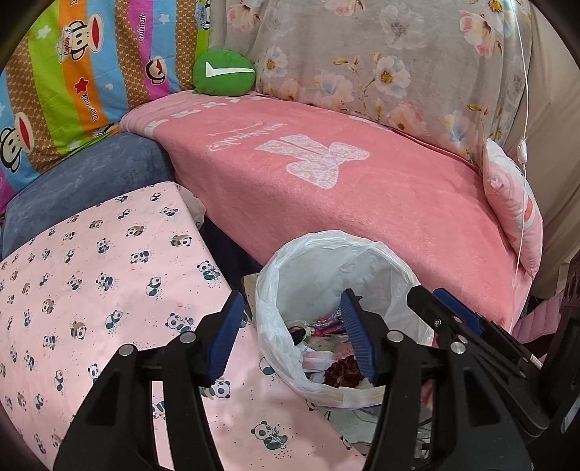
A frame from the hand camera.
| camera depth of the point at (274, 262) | 28.8 cm |
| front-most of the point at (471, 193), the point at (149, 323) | the point at (149, 323) |
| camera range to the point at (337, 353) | 40.1 cm |
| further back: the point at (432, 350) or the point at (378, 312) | the point at (378, 312) |
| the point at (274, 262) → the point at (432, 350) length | 23.3 cm |
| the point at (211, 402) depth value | 17.6 cm |
